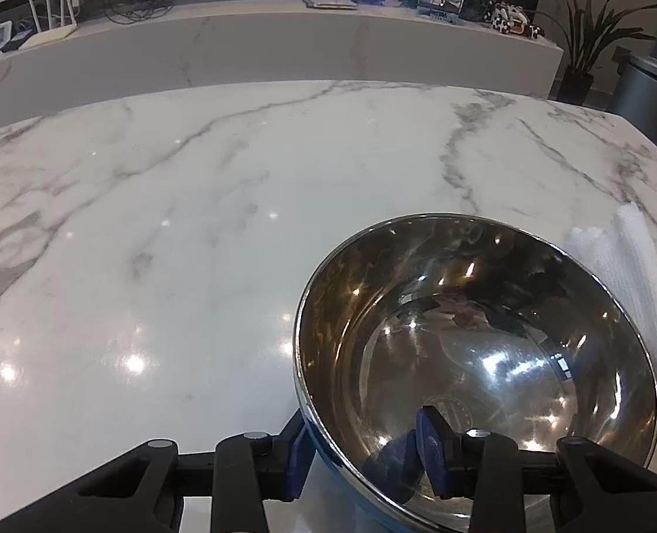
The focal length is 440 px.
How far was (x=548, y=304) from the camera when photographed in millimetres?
166

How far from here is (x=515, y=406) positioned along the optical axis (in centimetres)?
15.4

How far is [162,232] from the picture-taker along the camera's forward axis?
26.6 centimetres

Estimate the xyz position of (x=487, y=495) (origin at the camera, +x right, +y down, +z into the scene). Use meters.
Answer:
(0.028, 0.041, 0.067)

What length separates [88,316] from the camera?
0.706 ft

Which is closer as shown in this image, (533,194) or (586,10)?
(533,194)

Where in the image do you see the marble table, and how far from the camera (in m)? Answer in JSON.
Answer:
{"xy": [186, 217], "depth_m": 0.278}

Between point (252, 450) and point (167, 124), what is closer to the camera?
point (252, 450)

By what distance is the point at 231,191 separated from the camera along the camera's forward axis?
0.300m

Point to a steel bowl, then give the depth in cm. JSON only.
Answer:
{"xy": [478, 345], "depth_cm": 16.8}

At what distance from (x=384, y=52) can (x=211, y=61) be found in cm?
55.3

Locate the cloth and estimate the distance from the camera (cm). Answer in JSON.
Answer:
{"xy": [647, 299], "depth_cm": 14.0}

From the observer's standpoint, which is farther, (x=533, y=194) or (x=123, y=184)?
(x=533, y=194)

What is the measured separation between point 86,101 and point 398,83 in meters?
1.183

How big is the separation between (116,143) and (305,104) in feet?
0.606

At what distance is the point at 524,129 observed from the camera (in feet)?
1.414

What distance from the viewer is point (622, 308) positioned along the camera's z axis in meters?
0.144

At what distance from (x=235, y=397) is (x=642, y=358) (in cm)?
17.3

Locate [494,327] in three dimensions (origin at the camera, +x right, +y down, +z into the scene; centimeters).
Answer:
(6.9, 2.5, 17.2)

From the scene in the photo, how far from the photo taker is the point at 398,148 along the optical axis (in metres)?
0.360
